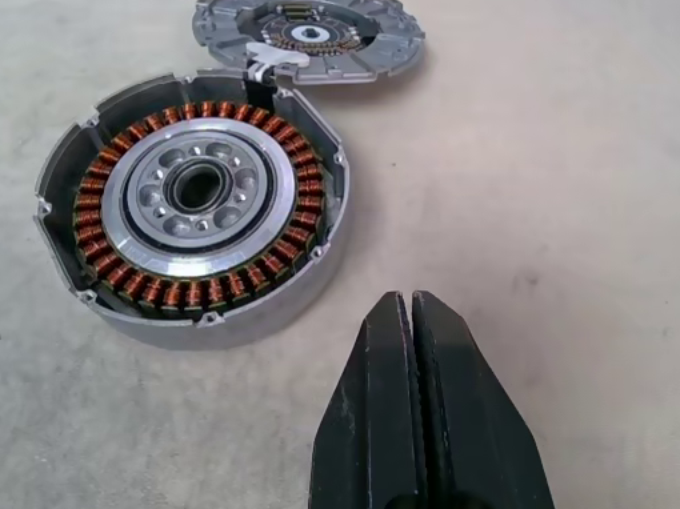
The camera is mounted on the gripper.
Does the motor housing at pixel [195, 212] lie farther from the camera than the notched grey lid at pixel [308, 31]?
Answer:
No.
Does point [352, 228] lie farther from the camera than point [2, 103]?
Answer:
No.
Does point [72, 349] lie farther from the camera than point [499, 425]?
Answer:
Yes.
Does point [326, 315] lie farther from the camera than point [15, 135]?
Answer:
No.
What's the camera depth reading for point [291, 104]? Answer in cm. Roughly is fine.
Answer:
17 cm.
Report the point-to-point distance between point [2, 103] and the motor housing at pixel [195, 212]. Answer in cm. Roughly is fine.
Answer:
11 cm.
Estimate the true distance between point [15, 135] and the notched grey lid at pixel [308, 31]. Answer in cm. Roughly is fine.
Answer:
12 cm.
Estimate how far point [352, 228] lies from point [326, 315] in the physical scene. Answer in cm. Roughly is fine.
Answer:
3 cm.
